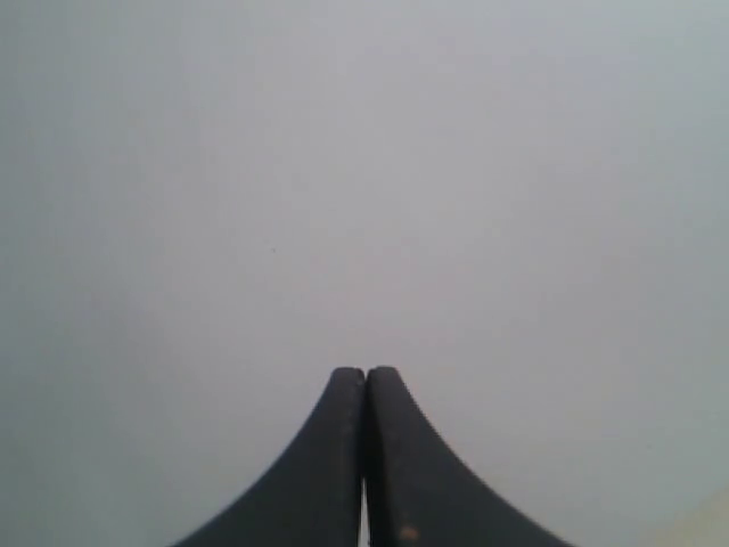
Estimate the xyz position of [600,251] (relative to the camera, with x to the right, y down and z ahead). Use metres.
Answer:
(0.250, -0.002, 0.593)

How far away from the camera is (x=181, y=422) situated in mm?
640

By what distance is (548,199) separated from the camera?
59.1cm

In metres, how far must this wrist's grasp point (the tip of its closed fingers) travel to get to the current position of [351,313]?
0.499

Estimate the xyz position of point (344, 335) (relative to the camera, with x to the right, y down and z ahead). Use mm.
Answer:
(-21, 91, 621)

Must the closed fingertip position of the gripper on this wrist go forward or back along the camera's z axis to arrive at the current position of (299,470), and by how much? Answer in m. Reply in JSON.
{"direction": "back", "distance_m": 0.042}

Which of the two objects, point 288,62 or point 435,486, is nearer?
point 435,486

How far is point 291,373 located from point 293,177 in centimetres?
21.7

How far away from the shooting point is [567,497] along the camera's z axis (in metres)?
0.627

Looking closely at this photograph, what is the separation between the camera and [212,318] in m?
0.627

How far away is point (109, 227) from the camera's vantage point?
2.036 ft

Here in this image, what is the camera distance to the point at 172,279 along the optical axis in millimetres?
625

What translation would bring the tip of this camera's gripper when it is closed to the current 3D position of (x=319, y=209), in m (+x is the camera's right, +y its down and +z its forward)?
(-0.047, -0.080, 0.487)

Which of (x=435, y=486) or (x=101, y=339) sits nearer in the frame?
(x=435, y=486)

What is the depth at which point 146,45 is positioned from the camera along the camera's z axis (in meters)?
0.592

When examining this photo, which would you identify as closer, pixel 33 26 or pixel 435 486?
pixel 435 486

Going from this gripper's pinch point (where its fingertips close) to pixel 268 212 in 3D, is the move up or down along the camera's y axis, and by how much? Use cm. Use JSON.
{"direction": "up", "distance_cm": 7.7}

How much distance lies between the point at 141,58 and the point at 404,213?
0.321 metres

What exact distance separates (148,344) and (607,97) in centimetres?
55.7

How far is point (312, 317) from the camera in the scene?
620mm

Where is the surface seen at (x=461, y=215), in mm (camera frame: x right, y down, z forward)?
(105, -40, 598)

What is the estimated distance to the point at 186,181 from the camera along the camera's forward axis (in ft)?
2.000

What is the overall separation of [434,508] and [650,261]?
0.599m

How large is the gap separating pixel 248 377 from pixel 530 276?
329mm

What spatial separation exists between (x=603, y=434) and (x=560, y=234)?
22.5cm
